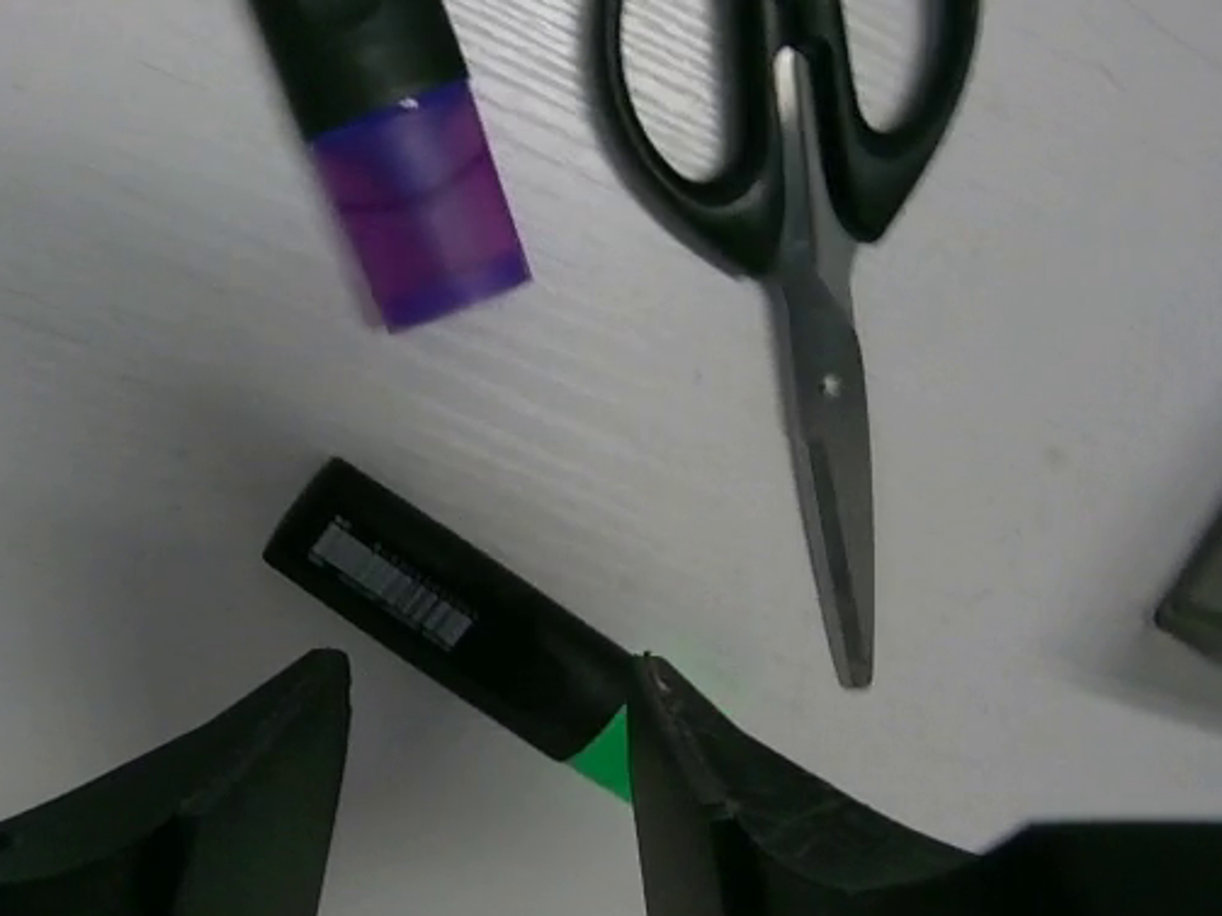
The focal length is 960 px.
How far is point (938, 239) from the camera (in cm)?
17.6
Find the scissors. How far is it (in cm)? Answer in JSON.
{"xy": [810, 183], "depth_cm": 16.4}
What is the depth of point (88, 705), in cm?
18.8
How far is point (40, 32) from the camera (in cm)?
14.3
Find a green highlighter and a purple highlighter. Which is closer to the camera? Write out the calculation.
Green highlighter: pixel (355, 545), depth ~ 17.1 cm
Purple highlighter: pixel (368, 54), depth ~ 13.7 cm
Comparison: 13.7 < 17.1
Closer: purple highlighter
